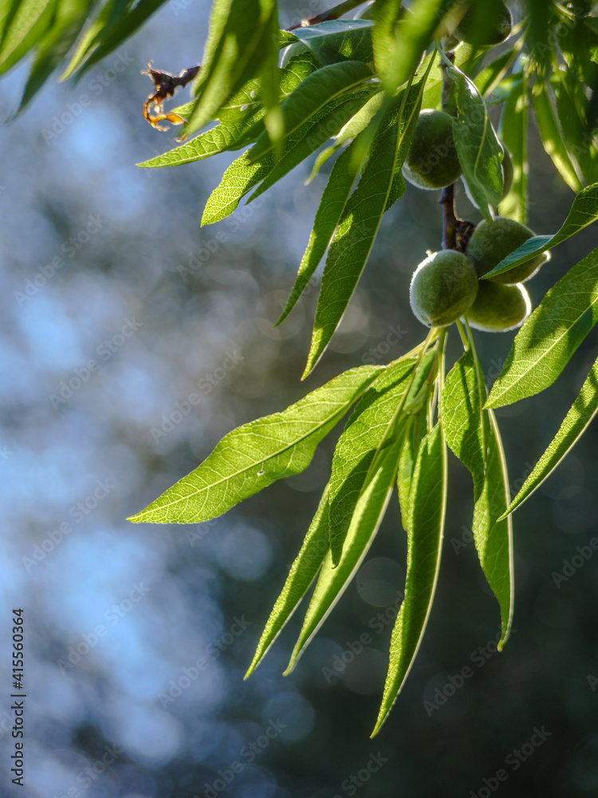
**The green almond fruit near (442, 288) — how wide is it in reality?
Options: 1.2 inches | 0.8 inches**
0.8 inches

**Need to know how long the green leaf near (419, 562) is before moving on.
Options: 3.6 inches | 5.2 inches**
3.6 inches

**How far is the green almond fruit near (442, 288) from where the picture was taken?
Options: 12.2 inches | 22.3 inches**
12.2 inches

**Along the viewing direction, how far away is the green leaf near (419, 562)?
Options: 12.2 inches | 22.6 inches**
12.2 inches

